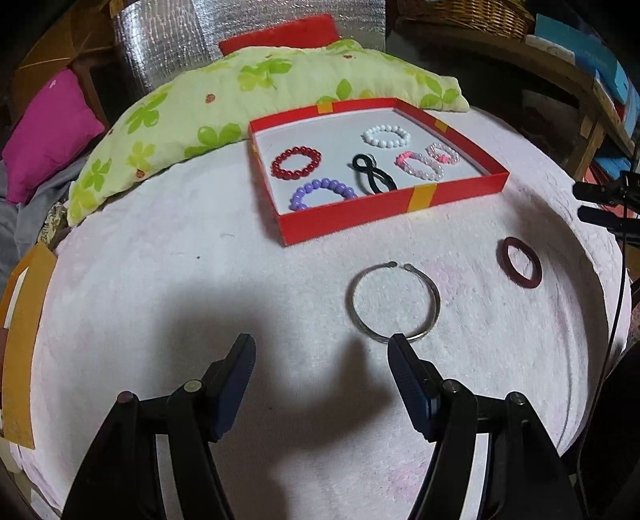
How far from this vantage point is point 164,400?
6.9 cm

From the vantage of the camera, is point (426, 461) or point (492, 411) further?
point (426, 461)

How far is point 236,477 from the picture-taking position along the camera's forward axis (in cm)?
10.7

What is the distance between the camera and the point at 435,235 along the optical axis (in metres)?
0.19

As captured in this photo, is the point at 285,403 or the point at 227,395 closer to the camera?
the point at 227,395

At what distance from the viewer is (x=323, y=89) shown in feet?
1.07

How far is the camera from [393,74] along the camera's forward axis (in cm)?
32.9

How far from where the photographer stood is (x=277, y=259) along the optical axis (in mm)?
195

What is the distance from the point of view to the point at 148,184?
31.9 cm

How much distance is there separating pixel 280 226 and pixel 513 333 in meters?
0.20

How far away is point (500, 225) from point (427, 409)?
215 millimetres

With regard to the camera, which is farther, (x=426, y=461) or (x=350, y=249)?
(x=350, y=249)

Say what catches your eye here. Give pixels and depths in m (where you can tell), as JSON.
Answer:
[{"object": "plush white blanket", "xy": [168, 288], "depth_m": 0.189}, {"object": "thin silver wire bangle", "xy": [394, 300]}, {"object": "glossy maroon ring bangle", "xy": [519, 262]}]

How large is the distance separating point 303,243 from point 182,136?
304 millimetres

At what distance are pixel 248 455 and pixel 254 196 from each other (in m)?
0.24

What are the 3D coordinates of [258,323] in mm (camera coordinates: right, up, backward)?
(-43, -34, -166)

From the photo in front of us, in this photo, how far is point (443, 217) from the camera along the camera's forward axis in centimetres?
20.4

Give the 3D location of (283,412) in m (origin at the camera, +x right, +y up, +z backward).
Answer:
(-0.022, -0.084, -0.131)
